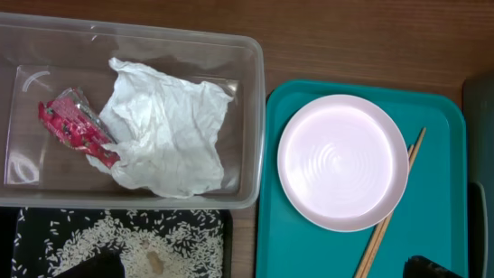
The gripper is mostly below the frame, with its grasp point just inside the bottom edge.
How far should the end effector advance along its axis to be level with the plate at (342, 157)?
About 30.9 centimeters

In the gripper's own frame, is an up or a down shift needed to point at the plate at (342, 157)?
Down

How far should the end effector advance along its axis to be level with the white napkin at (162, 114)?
About 29.2 centimeters

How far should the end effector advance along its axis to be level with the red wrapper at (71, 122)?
About 25.8 centimeters

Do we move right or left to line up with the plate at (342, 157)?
Right

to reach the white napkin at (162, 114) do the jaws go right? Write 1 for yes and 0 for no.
0

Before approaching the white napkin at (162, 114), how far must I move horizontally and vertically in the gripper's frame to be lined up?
Left: 13.2 centimeters and down: 3.6 centimeters

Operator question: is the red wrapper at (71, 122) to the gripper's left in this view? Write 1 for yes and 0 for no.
1

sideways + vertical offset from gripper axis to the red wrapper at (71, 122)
Left: 22.8 centimeters and down: 3.5 centimeters

